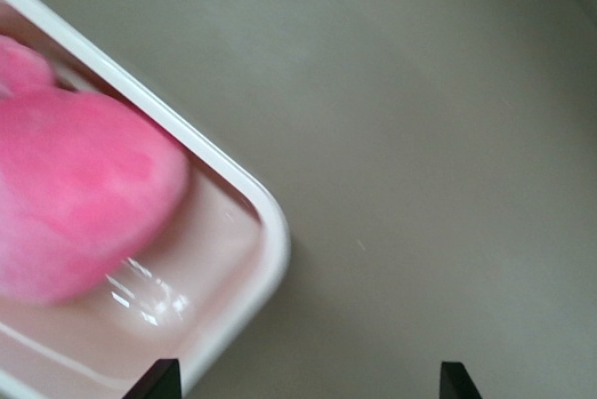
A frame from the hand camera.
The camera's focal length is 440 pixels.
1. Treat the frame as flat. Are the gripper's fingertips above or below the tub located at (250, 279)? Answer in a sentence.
In the frame, the gripper's fingertips are below the tub located at (250, 279).
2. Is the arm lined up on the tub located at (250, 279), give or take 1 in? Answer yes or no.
No
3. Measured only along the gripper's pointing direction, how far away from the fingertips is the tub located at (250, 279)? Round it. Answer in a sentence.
The fingertips would draw level with the tub located at (250, 279) after a forward move of 7 in.
